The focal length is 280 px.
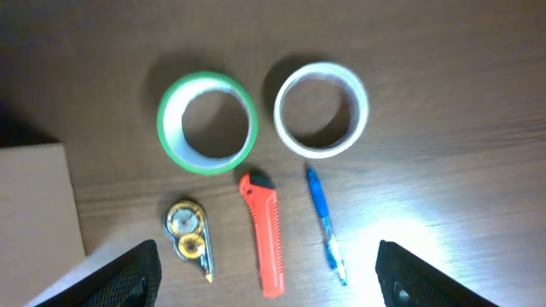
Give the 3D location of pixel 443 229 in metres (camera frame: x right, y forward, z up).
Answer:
(0.196, 0.312, -0.088)

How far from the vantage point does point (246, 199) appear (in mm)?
293

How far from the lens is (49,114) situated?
292 millimetres

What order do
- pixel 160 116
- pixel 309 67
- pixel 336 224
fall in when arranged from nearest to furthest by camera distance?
pixel 160 116
pixel 309 67
pixel 336 224

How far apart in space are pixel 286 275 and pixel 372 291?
103 mm

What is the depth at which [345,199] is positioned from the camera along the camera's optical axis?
0.307m

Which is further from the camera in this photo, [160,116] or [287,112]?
[287,112]

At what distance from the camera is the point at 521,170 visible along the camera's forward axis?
0.305 m

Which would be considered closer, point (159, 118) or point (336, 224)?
point (159, 118)

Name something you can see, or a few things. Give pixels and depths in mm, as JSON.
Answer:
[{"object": "orange utility knife", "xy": [266, 234], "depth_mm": 297}, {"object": "correction-tape dispenser", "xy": [189, 234], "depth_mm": 298}, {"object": "green tape roll", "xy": [207, 122], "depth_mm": 295}, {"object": "white tape roll", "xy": [322, 108], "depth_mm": 294}, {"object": "blue pen", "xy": [325, 223], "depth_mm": 305}]

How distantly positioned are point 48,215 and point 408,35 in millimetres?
403

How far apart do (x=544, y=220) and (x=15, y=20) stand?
0.610 metres

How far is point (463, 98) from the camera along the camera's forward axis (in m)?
0.295

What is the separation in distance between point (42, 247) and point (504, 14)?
50.9 centimetres

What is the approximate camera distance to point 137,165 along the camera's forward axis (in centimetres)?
29.9

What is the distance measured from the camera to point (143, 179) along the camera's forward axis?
0.988 feet

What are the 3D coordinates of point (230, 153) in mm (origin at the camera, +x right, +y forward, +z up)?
(-43, 299, -1)

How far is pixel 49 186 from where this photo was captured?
0.272 metres
